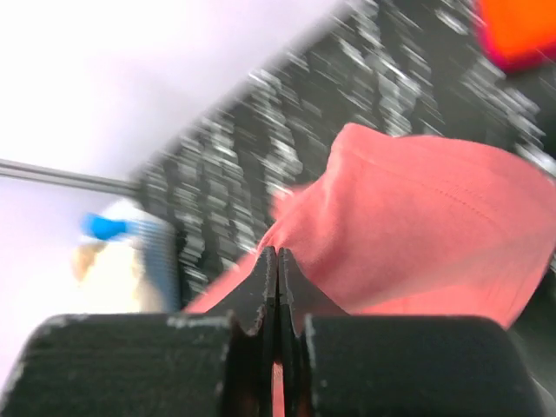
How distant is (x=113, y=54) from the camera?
539 mm

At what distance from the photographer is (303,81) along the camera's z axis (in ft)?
1.880

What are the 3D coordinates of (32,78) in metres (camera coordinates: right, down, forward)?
(-0.407, -0.219, 0.550)

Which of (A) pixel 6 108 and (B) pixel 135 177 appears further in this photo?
(B) pixel 135 177

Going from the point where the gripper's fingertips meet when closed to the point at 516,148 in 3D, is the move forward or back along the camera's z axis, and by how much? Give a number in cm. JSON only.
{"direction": "forward", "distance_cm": 21.9}

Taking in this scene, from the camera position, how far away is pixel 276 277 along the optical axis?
0.112m

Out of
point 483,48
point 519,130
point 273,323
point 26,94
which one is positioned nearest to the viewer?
point 273,323

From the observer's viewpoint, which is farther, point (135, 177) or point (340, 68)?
point (135, 177)

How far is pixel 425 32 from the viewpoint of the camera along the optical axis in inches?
17.58

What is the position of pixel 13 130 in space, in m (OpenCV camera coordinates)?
(-0.525, -0.160, 0.659)

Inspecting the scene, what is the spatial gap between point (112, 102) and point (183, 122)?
0.499 feet

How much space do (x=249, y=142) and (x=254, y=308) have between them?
1.908ft

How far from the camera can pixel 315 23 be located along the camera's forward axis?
1.860 feet

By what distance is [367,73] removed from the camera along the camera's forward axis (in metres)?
0.497

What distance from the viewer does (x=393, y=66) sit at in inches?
18.52

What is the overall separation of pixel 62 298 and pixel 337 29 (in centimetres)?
80.4

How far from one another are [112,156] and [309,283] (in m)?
0.855

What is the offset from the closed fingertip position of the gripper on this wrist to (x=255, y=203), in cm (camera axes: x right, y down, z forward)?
(-4.4, -3.5, 46.4)

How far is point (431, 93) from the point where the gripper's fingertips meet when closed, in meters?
0.385

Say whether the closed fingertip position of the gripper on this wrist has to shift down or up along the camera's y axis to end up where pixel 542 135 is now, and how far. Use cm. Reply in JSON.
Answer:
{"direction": "up", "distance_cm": 10.1}

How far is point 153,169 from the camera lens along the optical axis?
0.856 meters

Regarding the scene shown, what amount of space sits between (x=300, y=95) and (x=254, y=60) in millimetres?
124

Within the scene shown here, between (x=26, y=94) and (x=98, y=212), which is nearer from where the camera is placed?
(x=26, y=94)

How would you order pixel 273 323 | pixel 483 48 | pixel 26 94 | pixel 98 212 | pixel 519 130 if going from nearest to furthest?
pixel 273 323
pixel 519 130
pixel 483 48
pixel 26 94
pixel 98 212

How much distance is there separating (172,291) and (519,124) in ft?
2.217

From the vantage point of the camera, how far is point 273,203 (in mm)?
587

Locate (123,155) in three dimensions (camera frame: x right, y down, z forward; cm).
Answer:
(-38.7, -14.1, 83.1)
